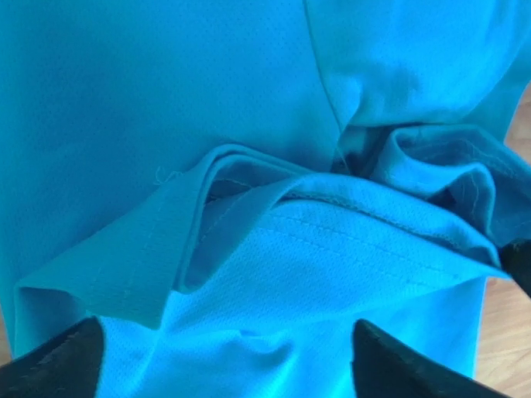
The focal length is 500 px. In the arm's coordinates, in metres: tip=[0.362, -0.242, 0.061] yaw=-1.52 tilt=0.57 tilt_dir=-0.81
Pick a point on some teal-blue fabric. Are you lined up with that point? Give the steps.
Teal-blue fabric: at (255, 184)
Where the gripper would land: (200, 294)
Offset right in the picture ≈ 0.020 m
Offset up in the picture ≈ 0.034 m
Picture right, in the arm's axes = (cos(yaw), sin(yaw)) = (cos(-1.52), sin(-1.52)) = (0.051, -0.999)
Picture up, in the arm's axes = (-sin(yaw), cos(yaw)) = (0.999, 0.051)
Move = offset right * picture right + offset up * picture up = 0.020 * (0.051, -0.999) + 0.034 * (0.999, 0.051) = (0.035, -0.018) m
Target = tip + move = (0.362, -0.242) + (0.035, -0.018) = (0.397, -0.260) m
Distance to move = sqrt(0.035^2 + (-0.018)^2) = 0.039 m
Lined up (within 0.02 m)? 0.039 >= 0.02, so no
